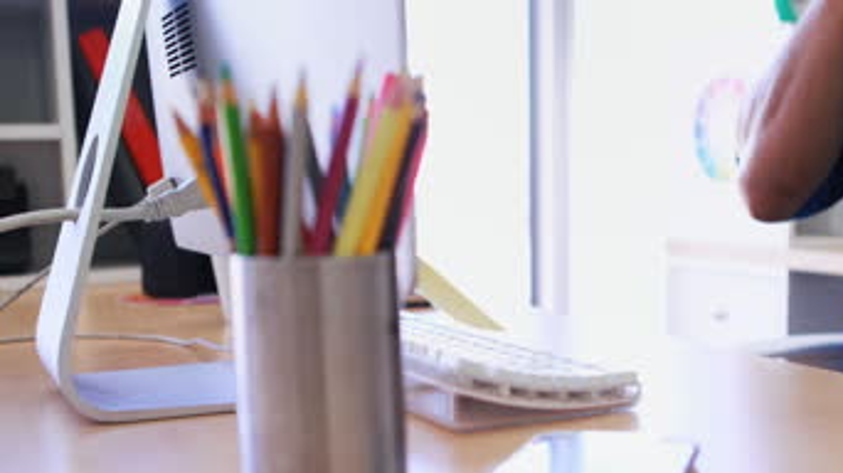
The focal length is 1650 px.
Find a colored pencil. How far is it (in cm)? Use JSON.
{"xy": [237, 166], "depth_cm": 52.7}
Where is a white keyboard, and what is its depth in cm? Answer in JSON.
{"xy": [506, 368], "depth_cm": 75.0}
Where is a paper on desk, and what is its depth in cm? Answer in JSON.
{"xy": [449, 299], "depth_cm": 95.3}
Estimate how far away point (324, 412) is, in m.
0.561
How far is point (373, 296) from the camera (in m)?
0.571
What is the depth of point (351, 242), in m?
0.561
